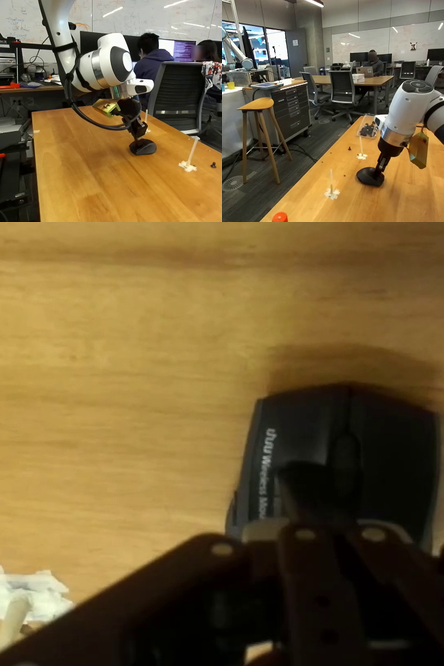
<question>Looking at this photo, would you say the spot at (117, 489) is nearer to the camera than the black mouse seen at (399, 464)?</question>
<answer>No</answer>
<question>Looking at this photo, would you say the spot at (23, 375) is nearer to the camera than the spot at (434, 316)?</question>
<answer>No</answer>
<question>Find the real distance, not the image one, between the black mouse seen at (399, 464) and the spot at (212, 263).</question>
<answer>Approx. 77mm</answer>
